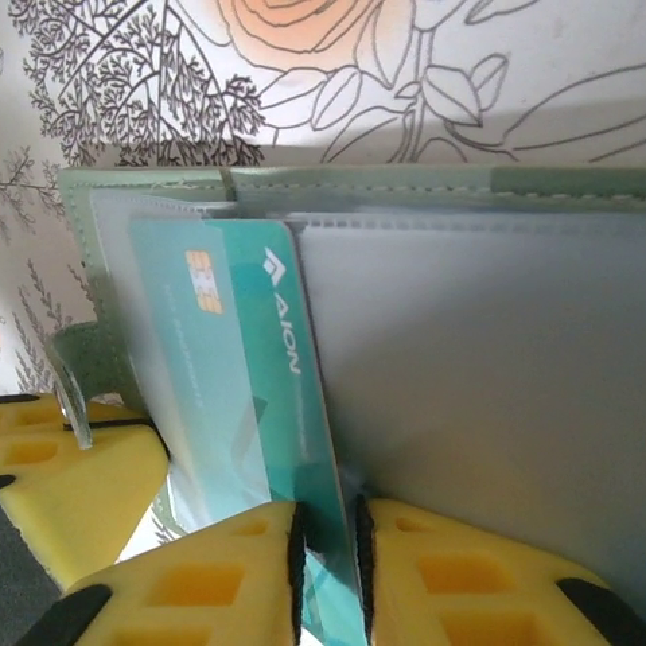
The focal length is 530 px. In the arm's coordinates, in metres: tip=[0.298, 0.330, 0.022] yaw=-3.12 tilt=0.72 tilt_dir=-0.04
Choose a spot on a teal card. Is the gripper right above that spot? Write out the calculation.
Teal card: pixel (228, 364)
Where the gripper would land: (339, 516)
Error right in the picture ~ -0.027 m
Error up in the picture ~ 0.023 m
Picture right, in the arm's axes = (cos(yaw), sin(yaw)) = (cos(-3.12), sin(-3.12)) = (-1.000, -0.022)
Picture up, in the arm's axes = (-sin(yaw), cos(yaw)) = (0.022, -1.000)
Move = error right * picture right + error up * picture up = -0.027 * (-1.000, -0.022) + 0.023 * (0.022, -1.000) = (0.028, -0.022) m
New position = tip + move = (0.298, 0.330) + (0.028, -0.022) = (0.326, 0.308) m
Distance to move = sqrt(0.028**2 + (-0.022)**2) = 0.036 m
Lined up (within 0.02 m)? 0.036 >= 0.02, so no
